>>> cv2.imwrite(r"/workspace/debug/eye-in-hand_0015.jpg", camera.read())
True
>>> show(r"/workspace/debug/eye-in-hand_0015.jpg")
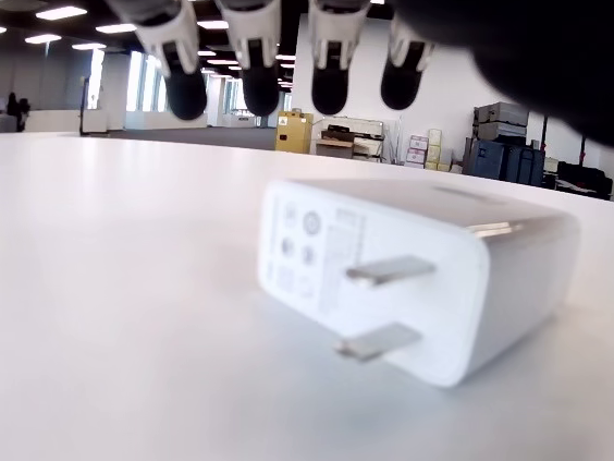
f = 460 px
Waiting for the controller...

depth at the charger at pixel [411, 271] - 68 mm
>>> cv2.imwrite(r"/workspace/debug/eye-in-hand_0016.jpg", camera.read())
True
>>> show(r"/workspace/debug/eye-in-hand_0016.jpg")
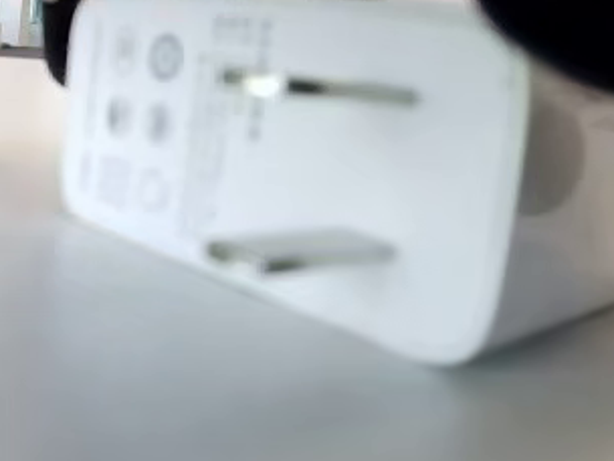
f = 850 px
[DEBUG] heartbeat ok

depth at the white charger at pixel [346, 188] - 70 mm
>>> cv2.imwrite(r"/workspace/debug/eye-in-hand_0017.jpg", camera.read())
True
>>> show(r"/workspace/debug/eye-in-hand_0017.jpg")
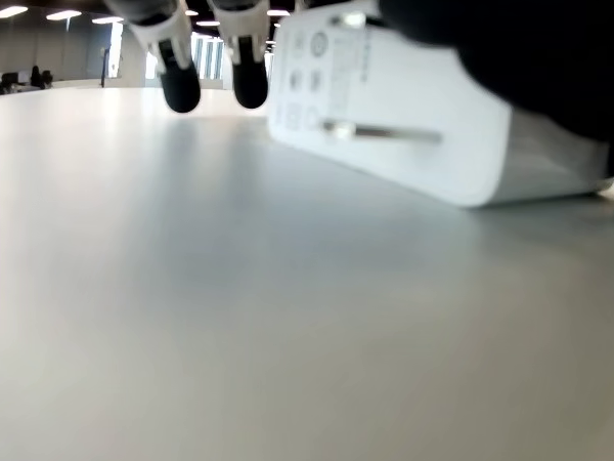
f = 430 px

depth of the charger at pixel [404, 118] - 63 mm
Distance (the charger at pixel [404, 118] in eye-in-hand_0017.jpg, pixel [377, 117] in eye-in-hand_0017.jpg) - 6 mm
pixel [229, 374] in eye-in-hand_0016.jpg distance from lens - 64 mm
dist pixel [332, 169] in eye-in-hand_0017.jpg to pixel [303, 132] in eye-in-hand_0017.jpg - 15 mm
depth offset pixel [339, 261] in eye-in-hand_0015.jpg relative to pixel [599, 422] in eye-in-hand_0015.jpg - 27 mm
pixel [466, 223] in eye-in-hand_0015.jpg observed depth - 72 mm
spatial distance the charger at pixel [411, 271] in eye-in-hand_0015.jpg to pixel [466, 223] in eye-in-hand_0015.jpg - 13 mm
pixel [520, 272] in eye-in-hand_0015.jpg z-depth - 77 mm
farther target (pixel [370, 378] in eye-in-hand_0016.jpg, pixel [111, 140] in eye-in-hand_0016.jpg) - pixel [111, 140] in eye-in-hand_0016.jpg
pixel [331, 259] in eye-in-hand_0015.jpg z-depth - 91 mm
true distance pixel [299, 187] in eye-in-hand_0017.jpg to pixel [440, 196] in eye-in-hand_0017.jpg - 21 mm
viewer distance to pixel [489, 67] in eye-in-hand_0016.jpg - 61 mm
